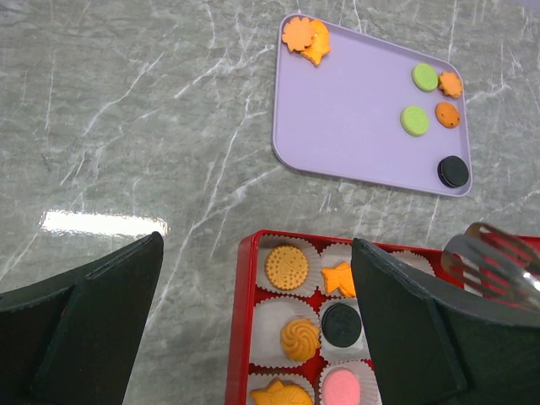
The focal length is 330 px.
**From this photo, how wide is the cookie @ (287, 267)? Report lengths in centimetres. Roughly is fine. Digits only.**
5

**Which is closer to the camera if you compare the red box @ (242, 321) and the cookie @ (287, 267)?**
red box

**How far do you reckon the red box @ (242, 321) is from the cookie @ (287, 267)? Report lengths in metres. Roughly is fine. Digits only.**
0.08

